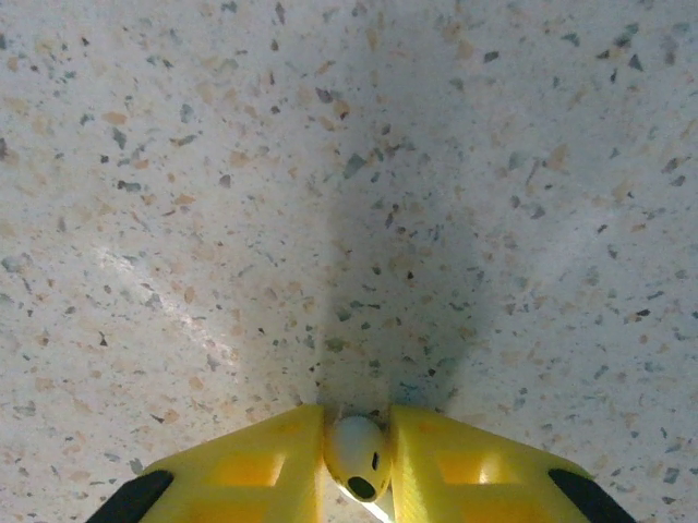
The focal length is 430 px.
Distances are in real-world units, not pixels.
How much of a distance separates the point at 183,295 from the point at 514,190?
6.4cm

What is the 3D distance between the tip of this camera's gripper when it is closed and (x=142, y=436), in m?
0.05

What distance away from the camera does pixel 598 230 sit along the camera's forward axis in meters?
0.08

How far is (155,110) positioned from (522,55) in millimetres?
60

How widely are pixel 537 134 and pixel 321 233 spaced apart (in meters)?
0.04

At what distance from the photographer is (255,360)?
8.8 centimetres

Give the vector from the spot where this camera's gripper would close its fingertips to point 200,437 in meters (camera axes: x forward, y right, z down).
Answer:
(0.003, -0.035, 0.004)

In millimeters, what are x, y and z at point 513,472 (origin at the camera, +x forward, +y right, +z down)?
(63, 24, 31)

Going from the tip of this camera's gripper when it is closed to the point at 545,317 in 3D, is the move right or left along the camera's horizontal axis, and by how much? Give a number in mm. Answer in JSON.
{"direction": "right", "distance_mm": 37}

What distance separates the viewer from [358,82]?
68 millimetres

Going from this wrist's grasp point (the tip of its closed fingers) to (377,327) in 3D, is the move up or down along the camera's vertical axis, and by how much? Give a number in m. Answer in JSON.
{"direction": "up", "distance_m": 0.022}

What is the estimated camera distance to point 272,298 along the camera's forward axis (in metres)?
0.08

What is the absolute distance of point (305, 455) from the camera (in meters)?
0.07

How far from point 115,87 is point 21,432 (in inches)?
3.21

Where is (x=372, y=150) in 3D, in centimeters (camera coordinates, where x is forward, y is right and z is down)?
(7.2, 0.4, -1.9)

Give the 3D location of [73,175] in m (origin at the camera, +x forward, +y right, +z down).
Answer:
(0.075, -0.049, -0.016)

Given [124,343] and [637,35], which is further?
[124,343]

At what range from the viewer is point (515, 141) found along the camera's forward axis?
7.1 centimetres

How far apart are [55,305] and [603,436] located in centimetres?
11.9

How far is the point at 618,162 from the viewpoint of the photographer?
7.2 centimetres

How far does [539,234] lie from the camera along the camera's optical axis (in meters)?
0.08

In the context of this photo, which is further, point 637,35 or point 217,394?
point 217,394

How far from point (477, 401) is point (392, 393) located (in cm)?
1.8

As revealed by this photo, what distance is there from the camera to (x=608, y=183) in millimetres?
73
